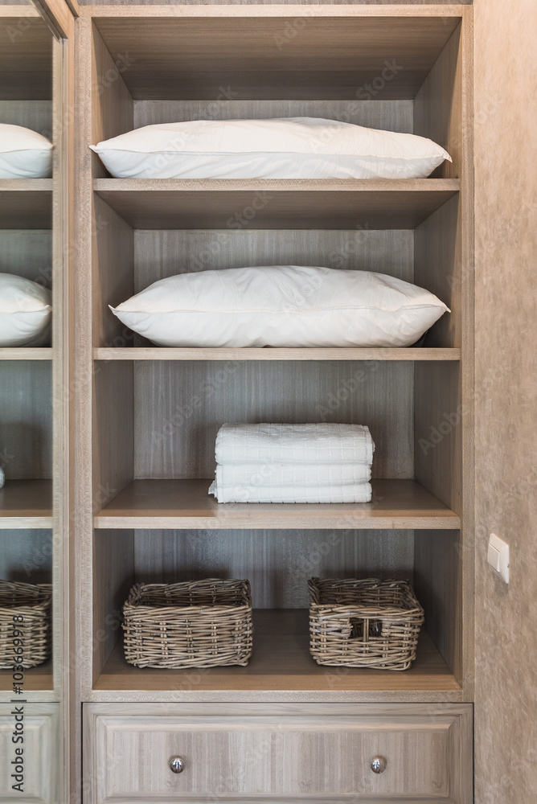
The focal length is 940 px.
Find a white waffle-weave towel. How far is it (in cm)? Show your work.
Location: (294, 445)
Opposite edges: (217, 445), (373, 445)
Span in pixels = 373 - 217 = 156 px
Real span ~ 30.9 cm
Distance from the camera = focal length * real span / span in pixels = 940 * 30.9 / 156 = 186.2 cm
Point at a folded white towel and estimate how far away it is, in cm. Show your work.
Location: (293, 493)
Opposite edges: (209, 493), (371, 493)
Span in pixels = 371 - 209 = 162 px
Real span ~ 31.8 cm
Distance from the camera = focal length * real span / span in pixels = 940 * 31.8 / 162 = 184.5 cm
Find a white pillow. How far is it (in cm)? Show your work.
Location: (268, 151)
Opposite edges: (90, 146), (449, 156)
Span in pixels = sqrt((449 - 90)**2 + (156 - 146)**2) = 359 px
Real span ~ 66.6 cm
Distance from the camera = focal length * real span / span in pixels = 940 * 66.6 / 359 = 174.4 cm
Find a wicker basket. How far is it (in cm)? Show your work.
Location: (189, 625)
Opposite edges: (123, 628), (250, 620)
Span in pixels = sqrt((250 - 123)**2 + (628 - 620)**2) = 127 px
Real span ~ 24.5 cm
Distance from the camera = focal length * real span / span in pixels = 940 * 24.5 / 127 = 181.3 cm
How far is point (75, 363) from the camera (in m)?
1.709
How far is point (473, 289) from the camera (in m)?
1.718
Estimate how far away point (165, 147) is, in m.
1.724
